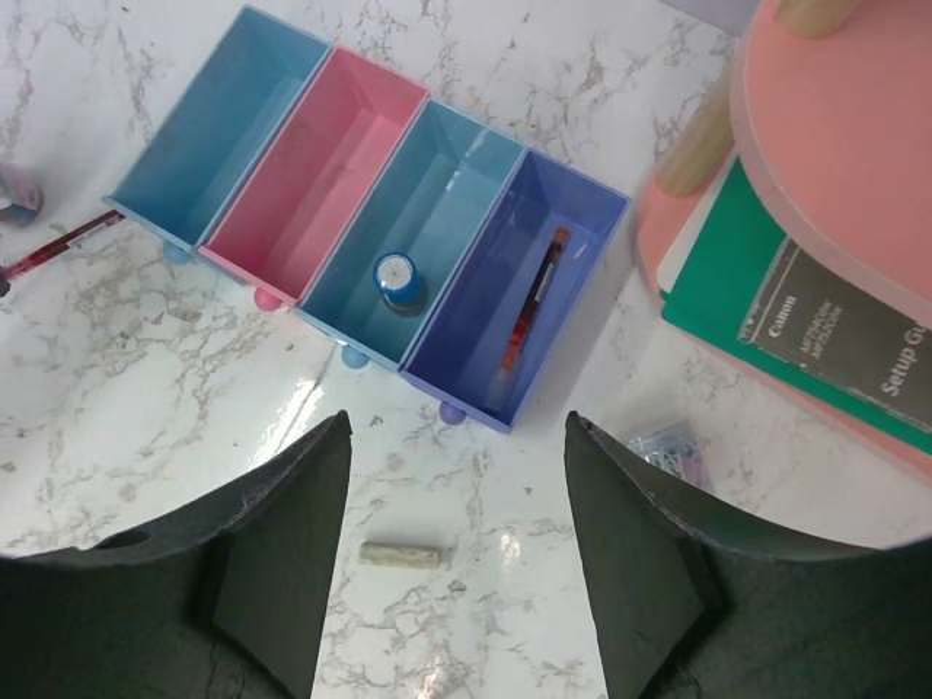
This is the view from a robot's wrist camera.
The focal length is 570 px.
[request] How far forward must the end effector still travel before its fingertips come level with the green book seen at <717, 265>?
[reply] 21.3 centimeters
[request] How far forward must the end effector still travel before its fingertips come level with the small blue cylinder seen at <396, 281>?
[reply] 18.2 centimeters
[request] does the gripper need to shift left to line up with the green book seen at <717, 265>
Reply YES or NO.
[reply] NO
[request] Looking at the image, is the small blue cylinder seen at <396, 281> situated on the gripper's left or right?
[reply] left
